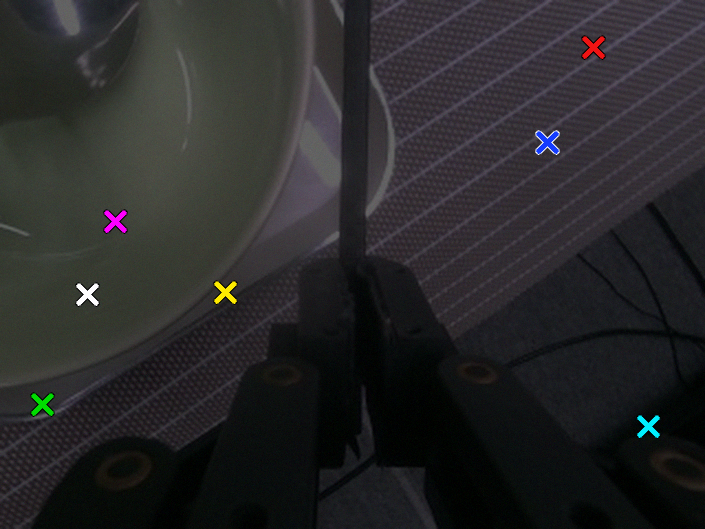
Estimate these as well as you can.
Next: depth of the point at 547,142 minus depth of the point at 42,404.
It's 55 mm farther away.
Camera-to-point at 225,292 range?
It's roughly 136 mm from the lens.
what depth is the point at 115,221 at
128 mm from the camera.
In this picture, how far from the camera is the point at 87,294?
The camera is 104 mm from the point at 87,294.
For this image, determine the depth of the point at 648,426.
Its depth is about 1057 mm.
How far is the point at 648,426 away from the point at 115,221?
That's roughly 1205 mm.
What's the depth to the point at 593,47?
Roughly 180 mm from the viewpoint.
